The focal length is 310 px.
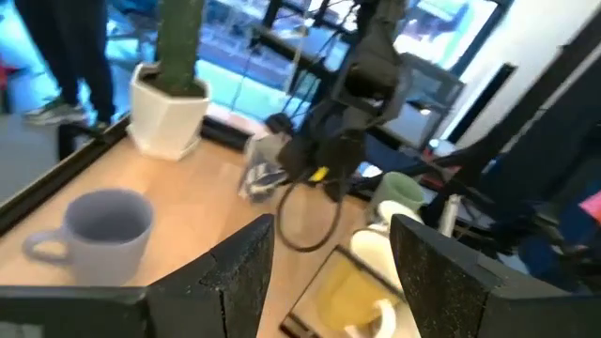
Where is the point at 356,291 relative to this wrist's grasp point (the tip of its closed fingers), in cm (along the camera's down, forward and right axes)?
(11.9, 24.0, 5.1)

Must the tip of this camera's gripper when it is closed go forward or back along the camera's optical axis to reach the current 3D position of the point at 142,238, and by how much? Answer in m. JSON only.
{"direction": "forward", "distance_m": 0.227}

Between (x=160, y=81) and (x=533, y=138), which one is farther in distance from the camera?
(x=533, y=138)

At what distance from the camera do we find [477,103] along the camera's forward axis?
291.5 cm

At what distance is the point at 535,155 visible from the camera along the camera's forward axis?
2.68 m

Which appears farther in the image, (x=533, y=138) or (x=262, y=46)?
(x=533, y=138)

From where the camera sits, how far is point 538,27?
2.62 m

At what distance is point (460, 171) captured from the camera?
2.340ft

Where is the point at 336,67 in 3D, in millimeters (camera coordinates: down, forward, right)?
(-378, 1093, 120)

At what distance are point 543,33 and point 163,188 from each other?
3316mm

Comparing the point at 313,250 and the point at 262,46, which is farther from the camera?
the point at 262,46

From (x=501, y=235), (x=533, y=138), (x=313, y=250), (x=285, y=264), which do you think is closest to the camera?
(x=285, y=264)

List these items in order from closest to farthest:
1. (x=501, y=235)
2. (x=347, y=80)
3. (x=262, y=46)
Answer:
1. (x=347, y=80)
2. (x=501, y=235)
3. (x=262, y=46)

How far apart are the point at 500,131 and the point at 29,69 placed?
2.72m

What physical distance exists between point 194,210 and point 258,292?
0.48 metres

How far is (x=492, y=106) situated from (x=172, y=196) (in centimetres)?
323.2

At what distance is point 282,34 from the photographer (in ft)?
3.95

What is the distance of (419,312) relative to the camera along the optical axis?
0.08m

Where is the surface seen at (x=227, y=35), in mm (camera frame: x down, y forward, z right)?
(-1462, 3231, -808)

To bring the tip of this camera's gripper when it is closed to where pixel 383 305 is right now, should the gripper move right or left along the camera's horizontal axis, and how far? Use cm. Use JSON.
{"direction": "right", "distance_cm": 7.7}

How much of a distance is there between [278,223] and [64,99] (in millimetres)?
1888

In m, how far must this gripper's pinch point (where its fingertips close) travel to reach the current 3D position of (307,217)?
0.53

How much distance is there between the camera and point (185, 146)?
60.2cm

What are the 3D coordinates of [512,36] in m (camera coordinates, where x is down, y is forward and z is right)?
(-1.287, 2.845, 1.978)

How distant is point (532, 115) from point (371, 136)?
0.57 meters

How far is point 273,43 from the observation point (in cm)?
117.2

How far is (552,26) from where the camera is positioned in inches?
100.36
